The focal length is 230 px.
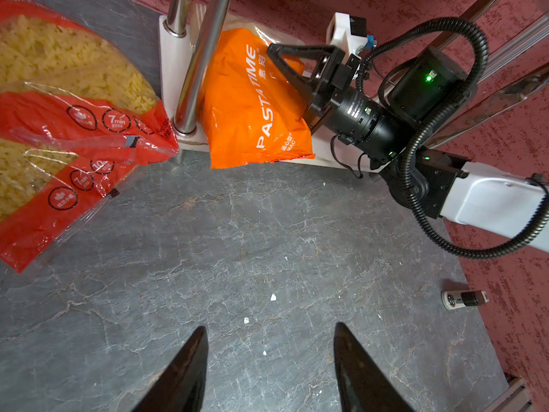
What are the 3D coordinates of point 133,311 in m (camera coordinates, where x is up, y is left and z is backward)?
(-0.103, 0.147, -0.240)

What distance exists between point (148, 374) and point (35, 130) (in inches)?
8.67

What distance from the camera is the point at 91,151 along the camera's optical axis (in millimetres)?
194

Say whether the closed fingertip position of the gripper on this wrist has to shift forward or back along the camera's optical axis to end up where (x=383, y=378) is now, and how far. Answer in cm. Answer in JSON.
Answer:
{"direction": "back", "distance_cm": 2.7}

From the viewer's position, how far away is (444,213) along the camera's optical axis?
9.78 inches

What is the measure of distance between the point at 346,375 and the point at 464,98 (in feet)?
0.87

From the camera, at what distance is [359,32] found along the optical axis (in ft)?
0.99

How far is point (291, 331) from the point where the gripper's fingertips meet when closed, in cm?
25.5

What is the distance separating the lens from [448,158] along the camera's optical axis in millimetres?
258

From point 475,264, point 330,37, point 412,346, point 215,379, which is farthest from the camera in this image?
point 475,264

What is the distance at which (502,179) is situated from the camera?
218 mm

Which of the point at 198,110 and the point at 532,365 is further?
the point at 532,365

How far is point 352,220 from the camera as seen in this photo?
47.5cm

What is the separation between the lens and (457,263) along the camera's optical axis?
0.63m

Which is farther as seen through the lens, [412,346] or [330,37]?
[412,346]

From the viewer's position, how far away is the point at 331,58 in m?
0.26

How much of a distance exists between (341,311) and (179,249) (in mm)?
266

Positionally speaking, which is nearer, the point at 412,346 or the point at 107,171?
the point at 107,171

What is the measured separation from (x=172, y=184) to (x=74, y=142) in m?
0.14

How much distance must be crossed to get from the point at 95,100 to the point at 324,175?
38.6 cm

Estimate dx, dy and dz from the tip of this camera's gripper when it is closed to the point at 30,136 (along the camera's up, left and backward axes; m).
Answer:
(0.093, 0.159, -0.056)

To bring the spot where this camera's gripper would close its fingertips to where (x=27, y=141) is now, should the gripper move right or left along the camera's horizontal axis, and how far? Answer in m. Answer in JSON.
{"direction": "left", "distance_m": 0.161}

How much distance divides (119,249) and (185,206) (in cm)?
8.8

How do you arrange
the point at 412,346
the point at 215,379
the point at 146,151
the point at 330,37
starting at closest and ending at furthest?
1. the point at 146,151
2. the point at 215,379
3. the point at 330,37
4. the point at 412,346

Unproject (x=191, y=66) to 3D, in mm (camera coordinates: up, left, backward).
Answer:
(117, 74, -206)

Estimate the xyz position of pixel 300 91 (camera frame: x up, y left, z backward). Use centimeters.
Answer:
(12.7, -3.1, -27.4)

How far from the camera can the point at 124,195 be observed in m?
0.28
